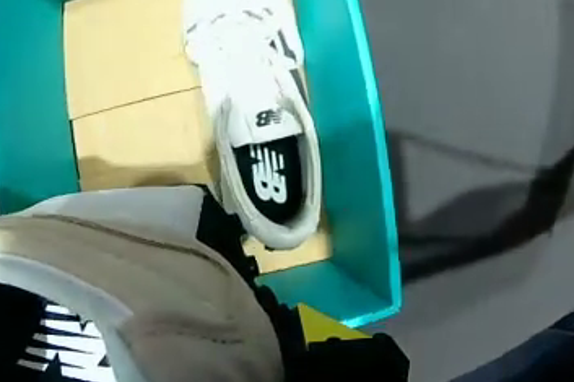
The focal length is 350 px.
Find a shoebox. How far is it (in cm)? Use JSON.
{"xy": [90, 85], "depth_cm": 32.2}
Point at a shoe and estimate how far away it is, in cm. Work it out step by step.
Location: (246, 51)
Edges: (207, 107), (302, 85)
Span in pixels = sqrt((302 - 207)**2 + (107 - 85)**2) = 98 px
Real span ~ 7.5 cm
Depth = focal length * real span / span in pixels = 350 * 7.5 / 98 = 26.8 cm
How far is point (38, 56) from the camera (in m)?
0.26
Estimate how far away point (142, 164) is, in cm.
34.2
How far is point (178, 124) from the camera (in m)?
0.34
